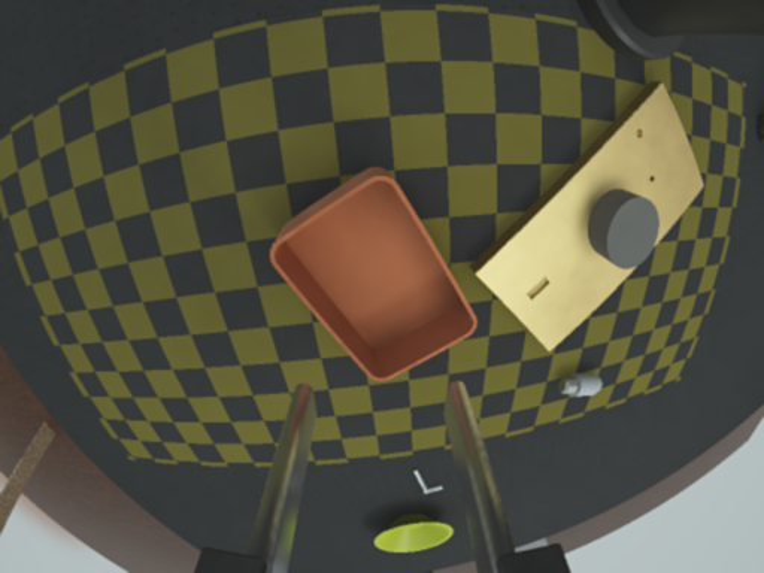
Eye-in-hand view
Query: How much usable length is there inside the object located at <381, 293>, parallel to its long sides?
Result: roughly 10.0 centimeters
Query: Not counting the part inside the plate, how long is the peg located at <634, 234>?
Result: roughly 2.1 centimeters
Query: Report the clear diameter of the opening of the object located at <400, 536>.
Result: roughly 8.3 centimeters
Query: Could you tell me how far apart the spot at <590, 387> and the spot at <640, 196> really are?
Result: roughly 16.5 centimeters
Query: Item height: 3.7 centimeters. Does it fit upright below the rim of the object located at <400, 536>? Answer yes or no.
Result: no
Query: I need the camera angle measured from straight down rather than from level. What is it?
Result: roughly 27°
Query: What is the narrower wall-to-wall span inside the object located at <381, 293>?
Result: roughly 6.7 centimeters
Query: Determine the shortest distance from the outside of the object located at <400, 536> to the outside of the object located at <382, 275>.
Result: roughly 22.8 centimeters
